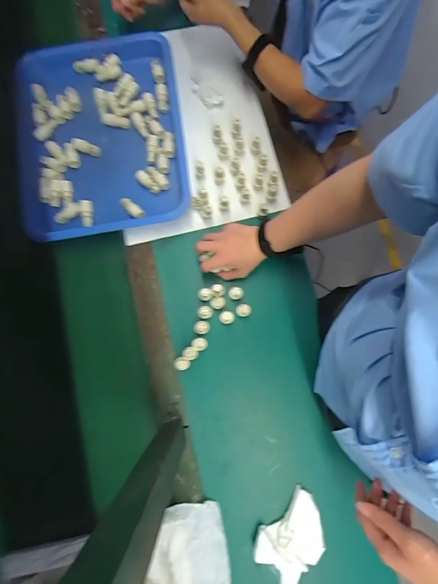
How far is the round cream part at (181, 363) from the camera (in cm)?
56.6
